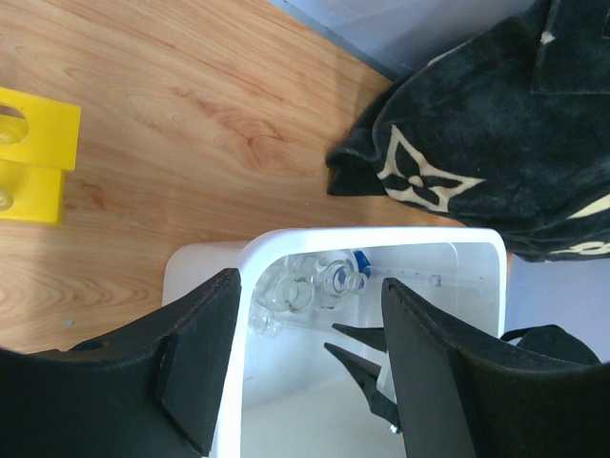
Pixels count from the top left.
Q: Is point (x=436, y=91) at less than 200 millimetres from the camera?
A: No
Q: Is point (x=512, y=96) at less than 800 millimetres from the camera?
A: Yes
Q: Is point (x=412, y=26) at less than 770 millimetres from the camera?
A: Yes
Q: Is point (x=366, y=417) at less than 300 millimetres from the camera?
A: No
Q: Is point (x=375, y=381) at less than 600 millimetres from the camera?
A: Yes
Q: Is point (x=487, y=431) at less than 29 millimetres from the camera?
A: No
